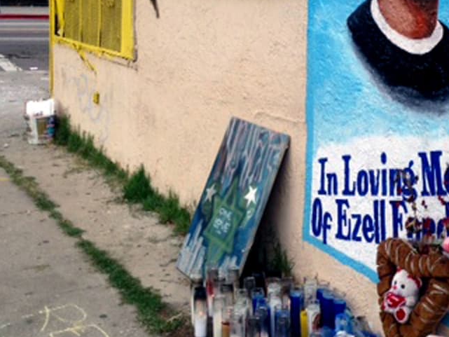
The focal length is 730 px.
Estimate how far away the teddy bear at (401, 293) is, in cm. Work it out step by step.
Endpoints: (417, 279), (396, 321)
Physical size ≈ 20.8 cm
Apparent size = sqrt((417 - 396)^2 + (321 - 279)^2) = 47 px
Depth = focal length * physical size / apparent size = 730 * 20.8 / 47 = 323.1 cm
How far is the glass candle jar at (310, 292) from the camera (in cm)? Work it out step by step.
Endpoints: (306, 278), (306, 307)
Physical size ≈ 15.5 cm
Apparent size = 307 - 278 = 29 px
Depth = focal length * physical size / apparent size = 730 * 15.5 / 29 = 390.2 cm
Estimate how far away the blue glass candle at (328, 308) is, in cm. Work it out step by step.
Endpoints: (327, 289), (328, 327)
Physical size ≈ 20.5 cm
Apparent size = sqrt((328 - 327)^2 + (327 - 289)^2) = 38 px
Depth = focal length * physical size / apparent size = 730 * 20.5 / 38 = 393.8 cm
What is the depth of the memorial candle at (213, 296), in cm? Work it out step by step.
Endpoints: (213, 269), (211, 317)
Physical size ≈ 27.2 cm
Apparent size = sqrt((213 - 211)^2 + (317 - 269)^2) = 48 px
Depth = focal length * physical size / apparent size = 730 * 27.2 / 48 = 413.7 cm
